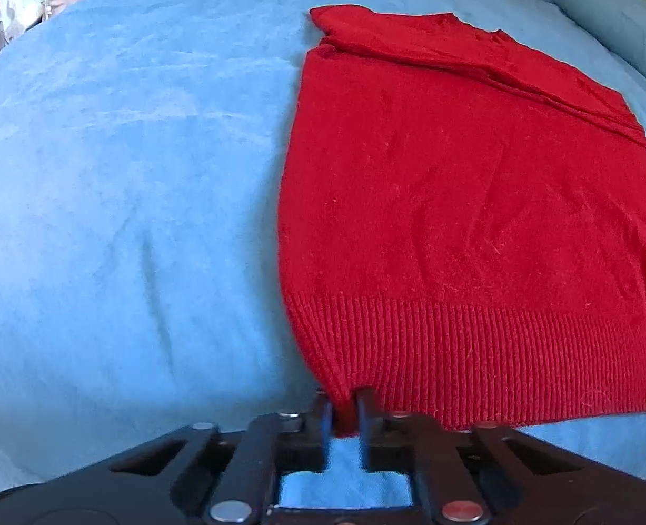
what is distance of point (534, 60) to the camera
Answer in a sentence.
The camera sees point (534, 60) at a depth of 17.6 inches.
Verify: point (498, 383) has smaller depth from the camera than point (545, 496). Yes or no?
no
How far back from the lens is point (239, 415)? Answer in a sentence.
From where the picture was taken, point (239, 415) is about 5.7 inches away.
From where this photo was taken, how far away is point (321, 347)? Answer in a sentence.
From the lens, point (321, 347) is about 6.2 inches away.
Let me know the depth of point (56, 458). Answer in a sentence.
The camera is separated from point (56, 458) by 4.8 inches.
